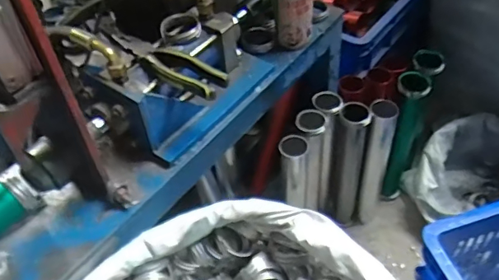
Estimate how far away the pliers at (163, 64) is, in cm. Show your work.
Edge pixels: (101, 32), (225, 86)
Actual size across the line of sight ≈ 18.7 cm
Apparent size = √((225 - 101)² + (86 - 32)²) = 135 px
Focal length ≈ 480 px
Distance = focal length · actual size / apparent size = 480 · 18.7 / 135 = 66.5 cm
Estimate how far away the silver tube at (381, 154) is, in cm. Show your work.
Edge pixels: (385, 99), (370, 220)
Actual size across the line of sight ≈ 26.5 cm
Apparent size = √((385 - 370)² + (220 - 99)²) = 122 px
Distance = focal length · actual size / apparent size = 480 · 26.5 / 122 = 104.3 cm
